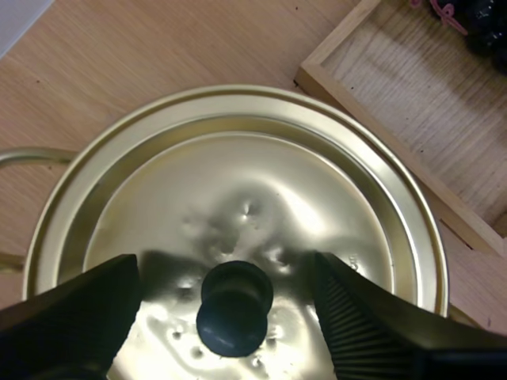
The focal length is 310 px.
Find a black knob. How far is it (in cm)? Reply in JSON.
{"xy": [236, 293], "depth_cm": 9.6}
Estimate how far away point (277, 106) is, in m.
0.122
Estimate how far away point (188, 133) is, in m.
0.125
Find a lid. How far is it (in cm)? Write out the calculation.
Location: (259, 176)
Endpoints: (36, 232), (437, 232)
Apparent span = 437 - 36 = 401 px
Actual span ≈ 16.1 cm
Distance from the camera = focal length · actual span / apparent span = 310 · 16.1 / 401 = 12.4 cm
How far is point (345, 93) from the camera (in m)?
0.174
